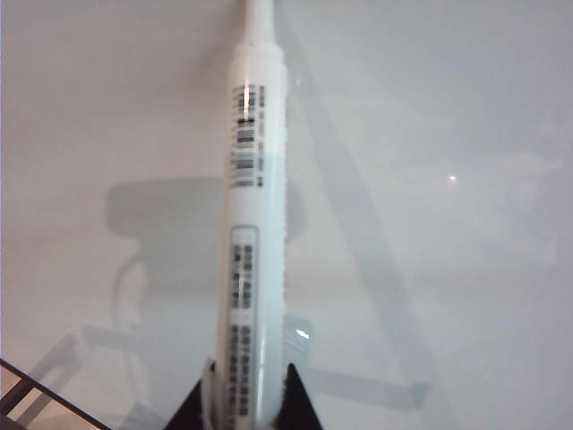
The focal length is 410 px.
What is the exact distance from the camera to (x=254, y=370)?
8.4 cm

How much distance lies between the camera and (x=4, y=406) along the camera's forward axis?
934 millimetres

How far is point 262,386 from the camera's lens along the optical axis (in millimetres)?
83

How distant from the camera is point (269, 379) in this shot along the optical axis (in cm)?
8.5
